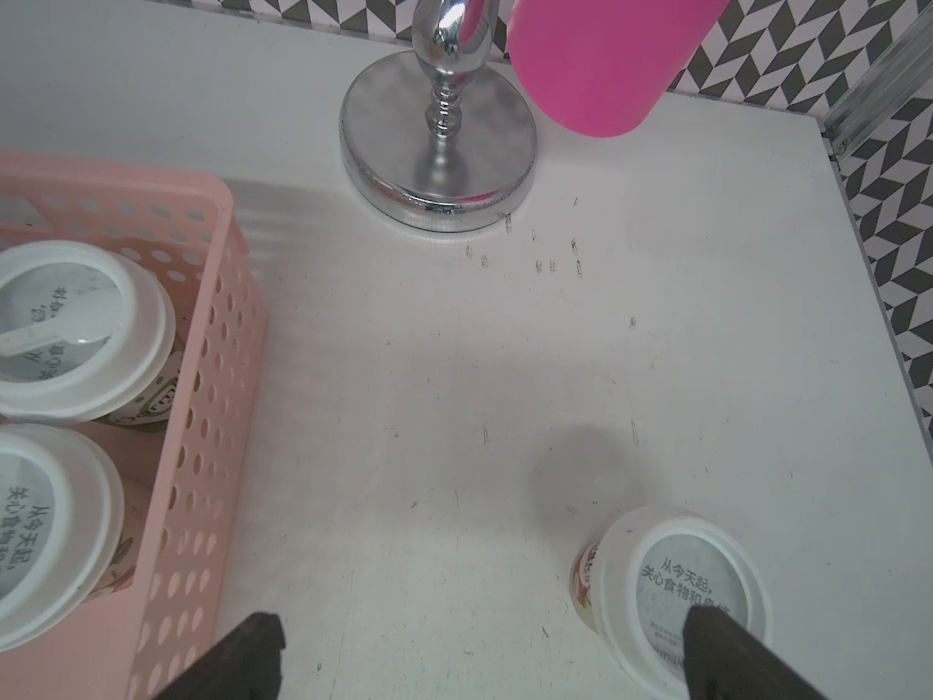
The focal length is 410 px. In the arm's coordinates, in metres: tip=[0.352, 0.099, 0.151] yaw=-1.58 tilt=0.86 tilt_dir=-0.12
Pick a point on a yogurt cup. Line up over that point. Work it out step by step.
Yogurt cup: at (107, 379)
Going straight down, the gripper lands at: (427, 592)
Offset right in the picture ≈ -0.134 m
Offset up in the picture ≈ 0.074 m
Picture right, in the arm's axes = (cos(yaw), sin(yaw)) = (cos(-1.58), sin(-1.58)) = (-0.009, -1.000)
Picture up, in the arm's axes = (-sin(yaw), cos(yaw)) = (1.000, -0.009)
Move = offset right × picture right + offset up × picture up = -0.134 × (-0.009, -1.000) + 0.074 × (1.000, -0.009) = (0.075, 0.133) m
New position = tip + move = (0.352, 0.099) + (0.075, 0.133) = (0.427, 0.232) m
Length of the move = √(0.075² + 0.133²) = 0.153 m
Lined up before moving (within 0.02 m)? 0.153 ≥ 0.02, so no
